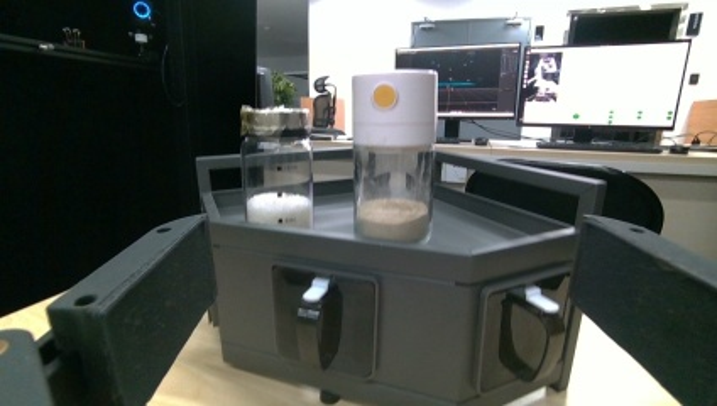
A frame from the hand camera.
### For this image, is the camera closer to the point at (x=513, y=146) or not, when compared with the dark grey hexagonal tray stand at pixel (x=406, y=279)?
no

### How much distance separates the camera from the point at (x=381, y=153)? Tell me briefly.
The scene depth at the point at (x=381, y=153) is 0.8 feet.

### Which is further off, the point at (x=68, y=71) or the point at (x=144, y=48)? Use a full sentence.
From the camera's viewpoint, the farther of the point at (x=68, y=71) and the point at (x=144, y=48) is the point at (x=144, y=48).

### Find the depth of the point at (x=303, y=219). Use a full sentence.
The point at (x=303, y=219) has a depth from the camera of 0.9 feet.

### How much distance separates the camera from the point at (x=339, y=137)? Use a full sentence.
The point at (x=339, y=137) lies at roughly 6.4 feet from the camera.

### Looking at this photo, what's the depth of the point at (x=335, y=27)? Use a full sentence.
From the lens, the point at (x=335, y=27) is about 13.1 feet away.

